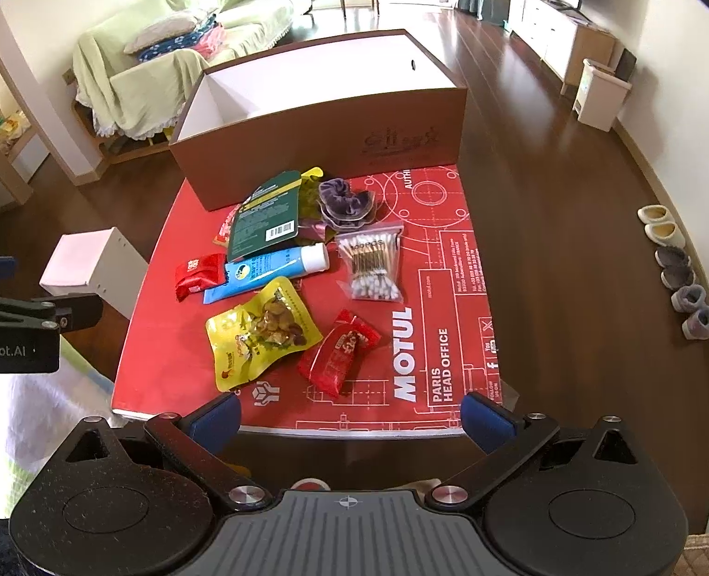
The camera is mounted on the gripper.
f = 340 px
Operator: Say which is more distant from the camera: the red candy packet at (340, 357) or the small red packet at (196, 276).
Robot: The small red packet
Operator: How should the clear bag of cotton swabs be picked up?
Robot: Grip it gently around the middle so the swabs inside don't bend.
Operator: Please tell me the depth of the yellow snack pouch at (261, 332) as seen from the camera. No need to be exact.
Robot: 31 cm
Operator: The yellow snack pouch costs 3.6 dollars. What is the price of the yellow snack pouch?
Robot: The yellow snack pouch costs 3.6 dollars.
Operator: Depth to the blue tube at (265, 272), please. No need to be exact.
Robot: 34 cm
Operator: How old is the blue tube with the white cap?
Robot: The photo can't show how old the tube is, so I can't tell.
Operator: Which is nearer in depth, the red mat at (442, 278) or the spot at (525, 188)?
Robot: The red mat at (442, 278)
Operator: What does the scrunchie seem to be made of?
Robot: Soft fabric
